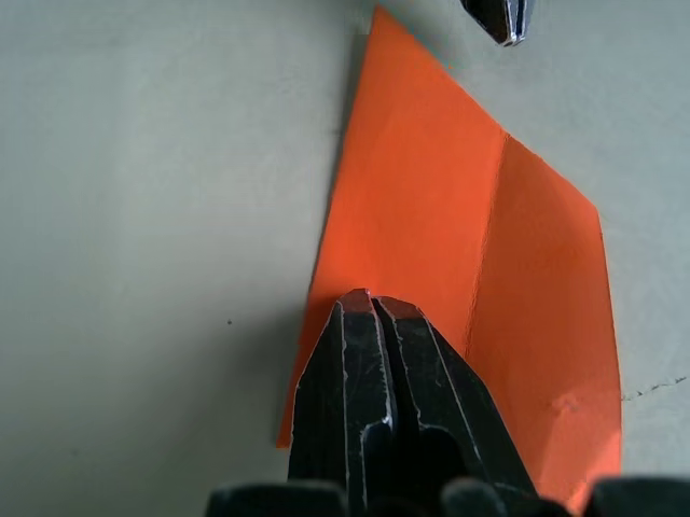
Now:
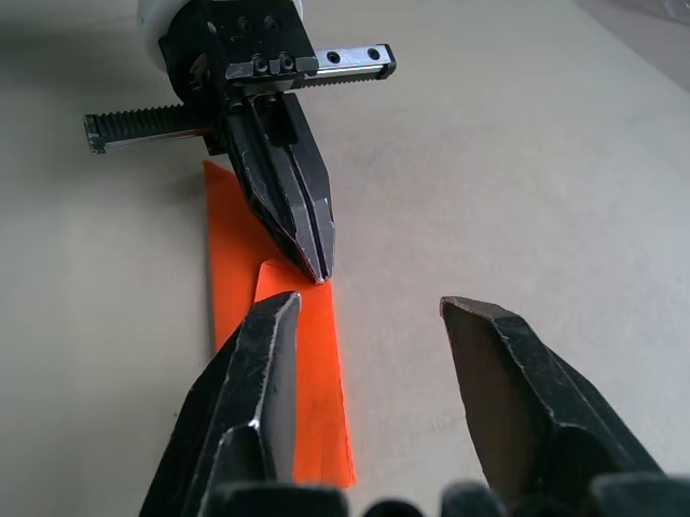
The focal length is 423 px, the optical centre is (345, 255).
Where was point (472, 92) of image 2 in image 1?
out of view
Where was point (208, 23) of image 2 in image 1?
out of view
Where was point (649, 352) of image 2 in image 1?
out of view
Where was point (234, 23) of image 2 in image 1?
out of view
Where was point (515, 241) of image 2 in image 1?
out of view
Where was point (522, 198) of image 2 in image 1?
out of view
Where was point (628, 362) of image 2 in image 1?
out of view
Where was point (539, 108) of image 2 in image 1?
out of view
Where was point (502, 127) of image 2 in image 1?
out of view
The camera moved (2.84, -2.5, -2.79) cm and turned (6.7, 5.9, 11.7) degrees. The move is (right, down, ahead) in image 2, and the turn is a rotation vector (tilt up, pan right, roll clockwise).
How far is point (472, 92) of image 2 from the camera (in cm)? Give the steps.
In image 1: out of view, so can't triangulate
Estimated depth: about 22.0 cm
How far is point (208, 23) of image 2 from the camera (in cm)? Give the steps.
In image 1: out of view, so can't triangulate
Estimated depth: about 13.2 cm
